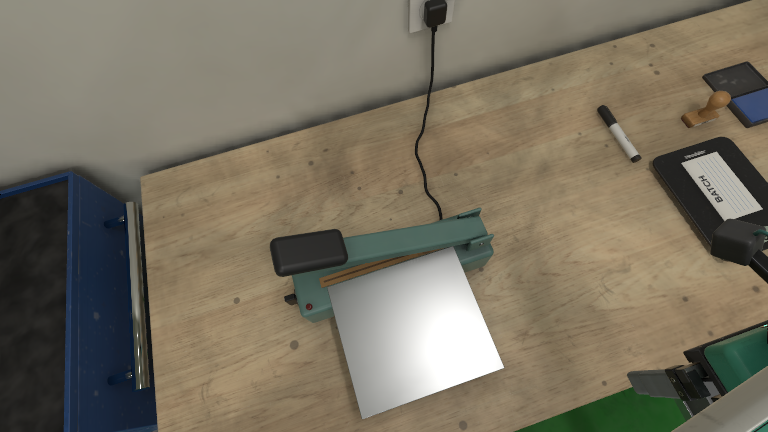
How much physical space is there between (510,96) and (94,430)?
0.95m

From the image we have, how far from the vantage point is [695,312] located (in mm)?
631

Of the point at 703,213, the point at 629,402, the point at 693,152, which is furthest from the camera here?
the point at 629,402

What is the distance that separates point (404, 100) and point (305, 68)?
0.23 meters

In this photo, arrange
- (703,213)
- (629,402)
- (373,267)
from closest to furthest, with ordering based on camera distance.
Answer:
(373,267)
(703,213)
(629,402)

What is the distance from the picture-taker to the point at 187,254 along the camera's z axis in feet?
2.33

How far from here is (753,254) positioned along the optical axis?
0.28 meters

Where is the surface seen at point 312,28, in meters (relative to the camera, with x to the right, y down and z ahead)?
(-0.118, -0.310, 0.630)

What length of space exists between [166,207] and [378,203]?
0.42m

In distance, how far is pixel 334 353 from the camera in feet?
2.06

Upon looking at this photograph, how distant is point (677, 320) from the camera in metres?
0.63

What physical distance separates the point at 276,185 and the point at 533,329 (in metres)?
0.54

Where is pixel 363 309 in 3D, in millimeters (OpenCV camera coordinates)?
(-31, 141, 574)

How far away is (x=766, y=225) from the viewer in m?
0.67

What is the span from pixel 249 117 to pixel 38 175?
0.41m

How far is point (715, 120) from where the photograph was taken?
0.78m

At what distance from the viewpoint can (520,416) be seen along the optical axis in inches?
22.90

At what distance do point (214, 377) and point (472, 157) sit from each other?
61.1 centimetres

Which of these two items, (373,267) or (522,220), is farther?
(522,220)

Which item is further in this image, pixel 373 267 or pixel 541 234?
pixel 541 234

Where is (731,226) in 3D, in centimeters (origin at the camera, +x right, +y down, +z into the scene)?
(26.0, 0.8, 28.5)

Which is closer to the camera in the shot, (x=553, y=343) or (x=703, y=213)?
(x=553, y=343)

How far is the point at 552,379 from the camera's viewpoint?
600 mm
